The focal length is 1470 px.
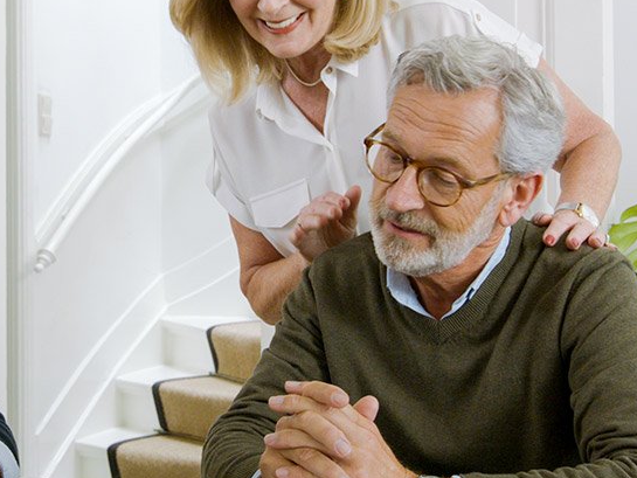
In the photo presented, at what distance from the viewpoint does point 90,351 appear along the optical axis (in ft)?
15.2

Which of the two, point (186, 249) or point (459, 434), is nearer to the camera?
point (459, 434)

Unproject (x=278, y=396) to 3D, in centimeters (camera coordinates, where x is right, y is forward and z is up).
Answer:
(-5, 163, -17)

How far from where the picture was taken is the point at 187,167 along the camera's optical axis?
17.1 feet

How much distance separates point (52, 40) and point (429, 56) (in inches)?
123

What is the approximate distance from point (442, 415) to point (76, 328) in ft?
9.68

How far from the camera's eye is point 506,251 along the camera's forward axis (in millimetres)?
1795

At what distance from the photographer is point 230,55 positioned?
7.84 ft

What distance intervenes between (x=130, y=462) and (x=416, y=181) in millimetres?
2706

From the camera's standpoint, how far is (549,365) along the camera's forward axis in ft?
5.56

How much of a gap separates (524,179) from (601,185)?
14.4 inches

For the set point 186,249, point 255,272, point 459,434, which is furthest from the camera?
point 186,249

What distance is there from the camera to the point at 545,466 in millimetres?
1713

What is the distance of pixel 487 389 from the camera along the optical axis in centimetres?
171

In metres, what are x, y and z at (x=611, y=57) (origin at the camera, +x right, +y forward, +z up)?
(0.57, 2.97, 0.36)

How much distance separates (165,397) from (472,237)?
113 inches

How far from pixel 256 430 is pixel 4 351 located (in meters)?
2.30

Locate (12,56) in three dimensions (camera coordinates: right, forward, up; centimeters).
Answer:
(-86, 404, 51)

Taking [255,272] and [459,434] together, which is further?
[255,272]

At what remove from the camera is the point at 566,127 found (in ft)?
6.83

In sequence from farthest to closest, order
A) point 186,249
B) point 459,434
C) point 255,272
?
point 186,249 > point 255,272 > point 459,434

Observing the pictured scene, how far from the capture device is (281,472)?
1.47m
